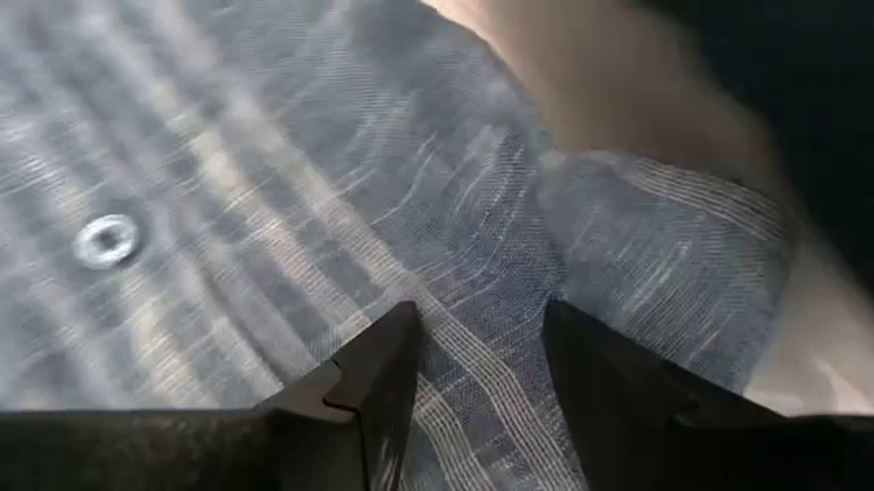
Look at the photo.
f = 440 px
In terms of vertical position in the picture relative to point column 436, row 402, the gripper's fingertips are further up.
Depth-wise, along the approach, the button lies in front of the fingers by 1 in.
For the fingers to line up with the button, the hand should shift 4 in left.
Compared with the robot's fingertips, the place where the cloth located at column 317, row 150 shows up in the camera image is higher.
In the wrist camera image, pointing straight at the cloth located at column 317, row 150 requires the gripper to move up.
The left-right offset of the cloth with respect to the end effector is 2 in left.
